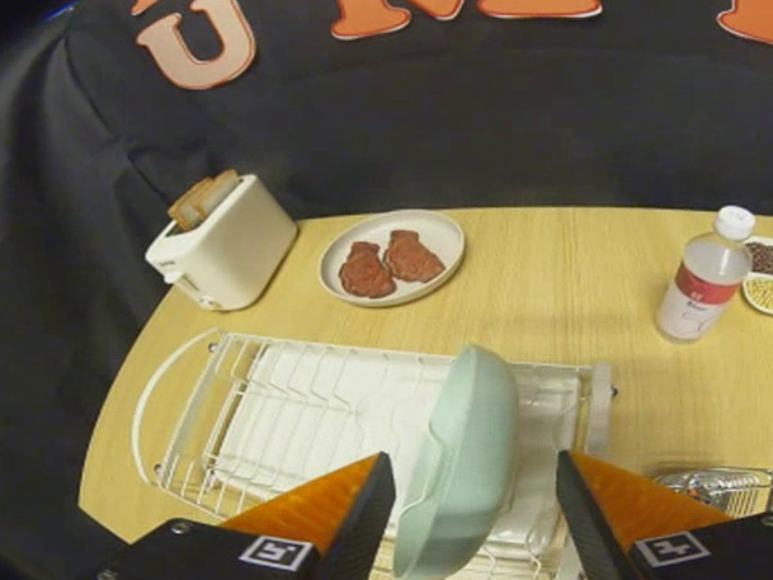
Operator: To get the white container at (216, 260) centred in the shot as soon as possible, should the camera turn right or left?
Robot: left
Operator: If you faced the camera, which of your ears, right or left, would be nearer to the white container at (216, 260)?
Robot: right
